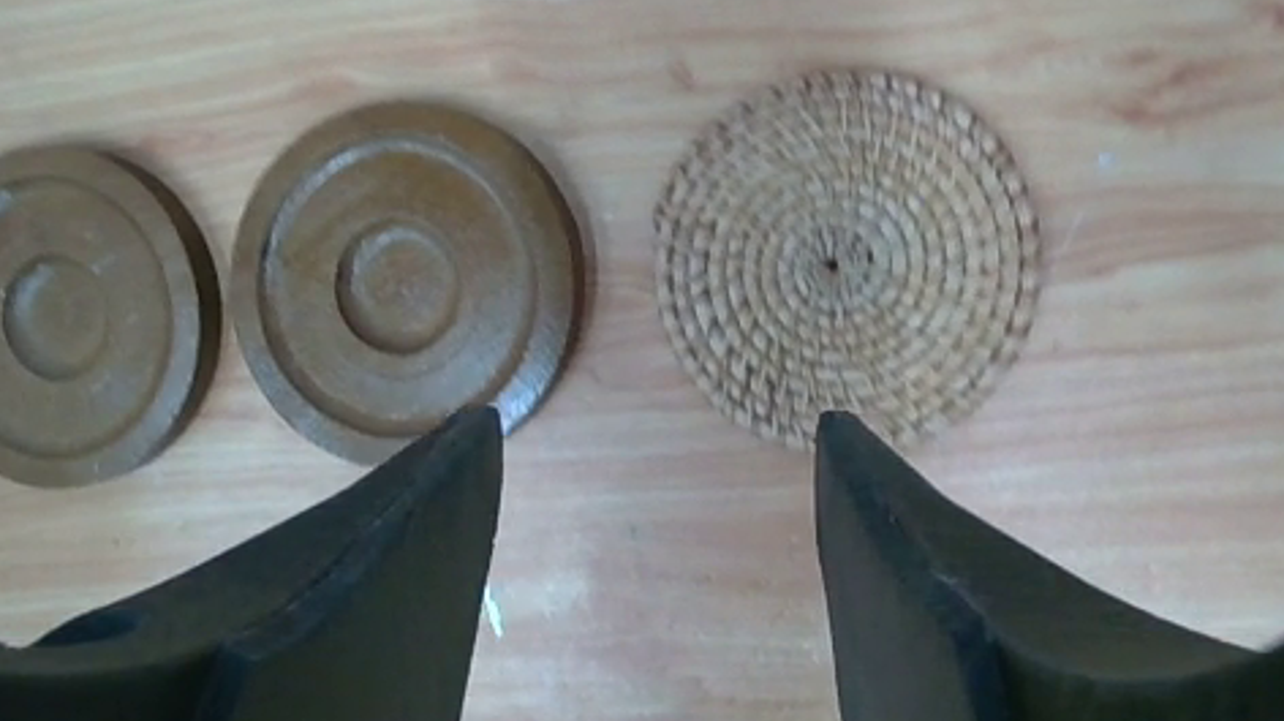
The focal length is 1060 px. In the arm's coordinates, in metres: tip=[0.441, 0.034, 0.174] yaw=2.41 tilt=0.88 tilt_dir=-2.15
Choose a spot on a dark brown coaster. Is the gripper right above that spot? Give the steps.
Dark brown coaster: at (409, 276)
Spot straight below the gripper: (773, 366)
Gap right in the image ≈ -0.108 m
Gap up in the image ≈ 0.026 m
Image right, in the arm's axes = (cos(yaw), sin(yaw)) = (cos(2.41), sin(2.41)) = (-0.744, 0.668)
Image up, in the arm's axes = (-sin(yaw), cos(yaw)) = (-0.668, -0.744)
Move = gap right · image right + gap up · image up = -0.108 · (-0.744, 0.668) + 0.026 · (-0.668, -0.744) = (0.063, -0.091) m
Target = tip + move = (0.441, 0.034) + (0.063, -0.091) = (0.504, -0.057) m
Distance to move = √(0.063² + (-0.091)²) = 0.111 m
Lined up (within 0.02 m)? 0.111 ≥ 0.02, so no
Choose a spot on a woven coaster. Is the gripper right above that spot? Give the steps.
Woven coaster: at (850, 229)
Spot straight below the gripper: (773, 366)
Gap right in the image ≈ 0.022 m
Gap up in the image ≈ 0.038 m
Image right, in the arm's axes = (cos(yaw), sin(yaw)) = (cos(2.41), sin(2.41)) = (-0.744, 0.668)
Image up, in the arm's axes = (-sin(yaw), cos(yaw)) = (-0.668, -0.744)
Move = gap right · image right + gap up · image up = 0.022 · (-0.744, 0.668) + 0.038 · (-0.668, -0.744) = (-0.042, -0.014) m
Target = tip + move = (0.441, 0.034) + (-0.042, -0.014) = (0.399, 0.020) m
Distance to move = √((-0.042)² + (-0.014)²) = 0.044 m
Lined up (within 0.02 m)? 0.044 ≥ 0.02, so no
